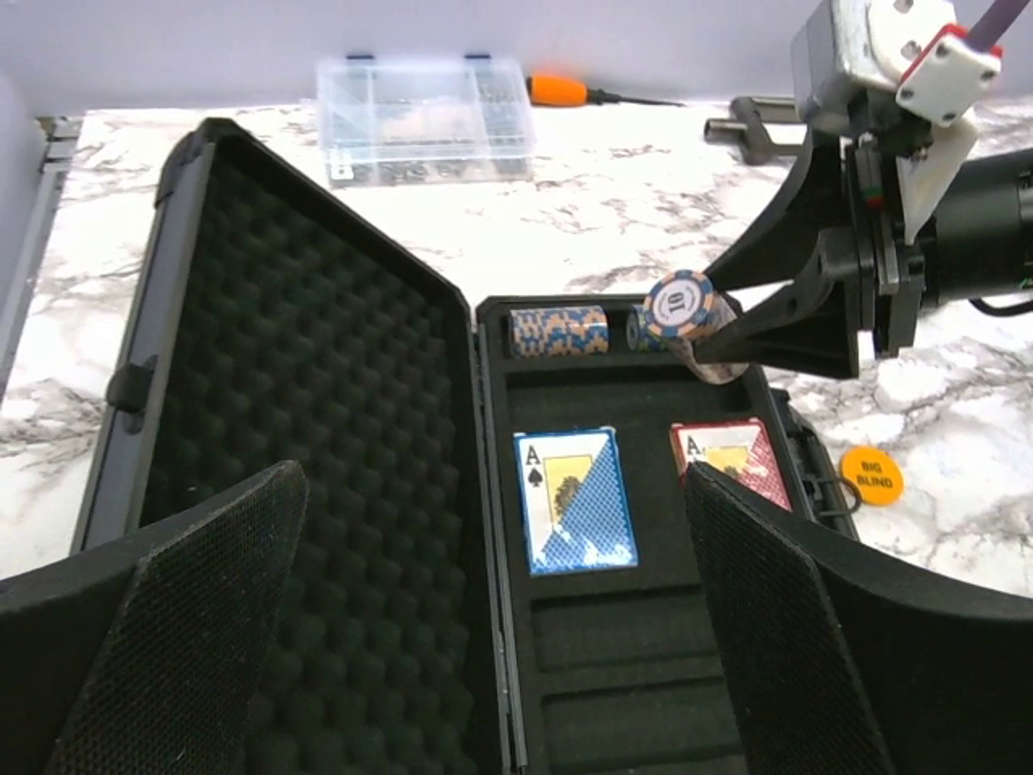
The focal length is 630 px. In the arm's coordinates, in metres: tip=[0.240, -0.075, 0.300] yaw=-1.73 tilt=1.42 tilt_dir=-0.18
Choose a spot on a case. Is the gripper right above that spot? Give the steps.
Case: pixel (288, 335)
Where the gripper would land: (468, 651)
Error right in the picture ≈ -0.104 m
Error up in the picture ≈ 0.142 m
Picture right, in the arm's axes = (cos(yaw), sin(yaw)) = (cos(-1.73), sin(-1.73)) = (-0.159, -0.987)
Picture up, in the arm's axes = (-sin(yaw), cos(yaw)) = (0.987, -0.159)
Move = error right * picture right + error up * picture up = -0.104 * (-0.159, -0.987) + 0.142 * (0.987, -0.159) = (0.157, 0.080) m
New position = tip + move = (0.240, -0.075) + (0.157, 0.080) = (0.397, 0.005) m
Distance to move = sqrt(0.157^2 + 0.080^2) = 0.176 m
Lined up (within 0.02 m)? 0.176 >= 0.02, so no
